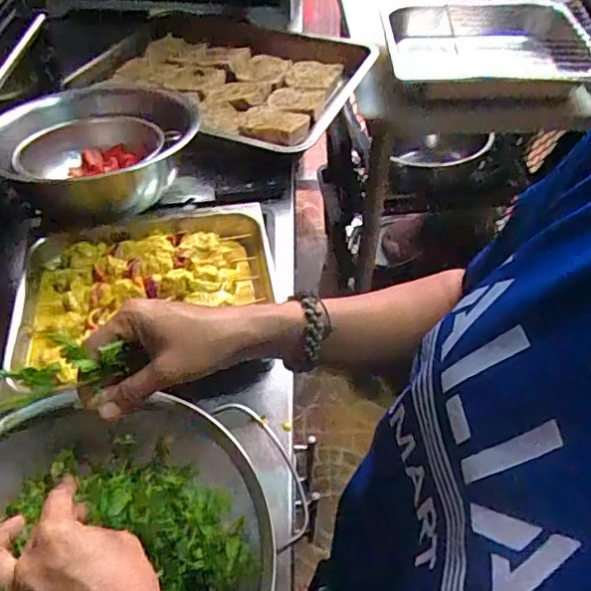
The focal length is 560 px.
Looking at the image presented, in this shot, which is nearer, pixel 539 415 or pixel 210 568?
pixel 539 415

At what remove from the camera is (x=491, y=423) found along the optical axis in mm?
248

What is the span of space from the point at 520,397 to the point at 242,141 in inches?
23.43

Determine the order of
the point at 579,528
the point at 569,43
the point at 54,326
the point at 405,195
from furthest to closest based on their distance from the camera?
the point at 405,195, the point at 569,43, the point at 54,326, the point at 579,528

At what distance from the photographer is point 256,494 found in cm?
46.0

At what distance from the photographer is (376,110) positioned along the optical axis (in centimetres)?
87.9

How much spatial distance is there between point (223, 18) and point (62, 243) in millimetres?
584

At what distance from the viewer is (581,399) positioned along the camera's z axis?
0.710 ft

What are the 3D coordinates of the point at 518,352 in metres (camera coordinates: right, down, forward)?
(0.096, 0.024, 0.249)

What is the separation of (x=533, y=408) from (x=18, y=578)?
274 mm

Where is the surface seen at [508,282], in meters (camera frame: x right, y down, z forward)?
(0.101, -0.007, 0.275)

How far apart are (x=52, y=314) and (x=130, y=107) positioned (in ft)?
1.184

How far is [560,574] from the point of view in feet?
0.638

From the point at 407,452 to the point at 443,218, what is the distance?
3.818ft

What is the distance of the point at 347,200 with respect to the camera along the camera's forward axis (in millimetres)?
1503

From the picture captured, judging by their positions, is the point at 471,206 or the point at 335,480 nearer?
the point at 335,480

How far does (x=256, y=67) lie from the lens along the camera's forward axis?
916 millimetres

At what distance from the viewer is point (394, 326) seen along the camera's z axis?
1.411 feet

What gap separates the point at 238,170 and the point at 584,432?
1.993 ft

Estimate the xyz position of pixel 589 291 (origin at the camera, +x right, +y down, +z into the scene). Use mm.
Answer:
(115, -2, 228)

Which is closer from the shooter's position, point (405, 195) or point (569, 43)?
point (569, 43)

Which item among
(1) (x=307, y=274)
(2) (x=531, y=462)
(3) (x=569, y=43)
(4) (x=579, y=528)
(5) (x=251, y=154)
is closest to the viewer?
(4) (x=579, y=528)

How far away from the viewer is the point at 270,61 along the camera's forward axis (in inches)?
36.26
